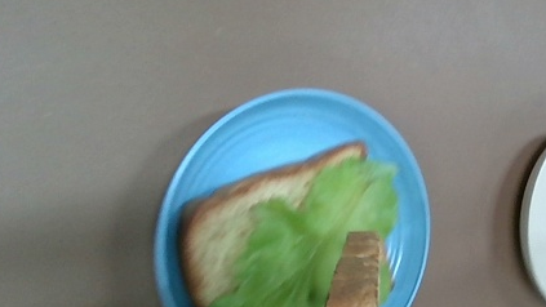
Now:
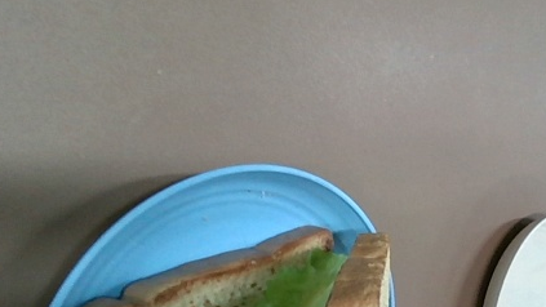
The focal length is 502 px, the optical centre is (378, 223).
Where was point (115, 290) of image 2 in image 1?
[208, 191]
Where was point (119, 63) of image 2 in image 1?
[190, 26]
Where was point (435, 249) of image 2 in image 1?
[467, 161]
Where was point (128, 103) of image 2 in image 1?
[200, 55]
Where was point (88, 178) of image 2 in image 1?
[180, 111]
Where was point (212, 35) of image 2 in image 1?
out of view
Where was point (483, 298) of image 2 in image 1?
[521, 206]
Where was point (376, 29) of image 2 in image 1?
out of view
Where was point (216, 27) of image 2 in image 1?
out of view
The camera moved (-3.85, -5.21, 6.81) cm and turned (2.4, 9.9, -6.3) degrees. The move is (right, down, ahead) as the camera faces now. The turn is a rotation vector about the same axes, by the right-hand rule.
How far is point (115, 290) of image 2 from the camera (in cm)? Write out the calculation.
Match in image 1: (208, 191)
Lens distortion: small
Without the rotation = (208, 191) rotated by (-2.4, -9.9, 6.3) degrees = (109, 186)
Shift in y = 186 − 290 = -104 px
Pixels from centre = 186 − 223 = -37 px
Depth = (focal length × move down − pixels from centre × move ahead) ÷ shift = (502 × (-5.21) − (-37) × 6.81) ÷ (-104) = (-2615.42 − (-251.97)) ÷ (-104) = -2363.45 ÷ (-104) = 22.7 cm
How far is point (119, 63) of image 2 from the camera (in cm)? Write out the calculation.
Match in image 1: (190, 26)
Lens distortion: small
Without the rotation = (190, 26) rotated by (-2.4, -9.9, 6.3) degrees = (112, 10)
Shift in y = 10 − 63 = -53 px
Pixels from centre = 10 − 223 = -213 px
Depth = (focal length × move down − pixels from centre × move ahead) ÷ shift = (502 × (-5.21) − (-213) × 6.81) ÷ (-53) = (-2615.42 − (-1450.53)) ÷ (-53) = -1164.89 ÷ (-53) = 22.0 cm
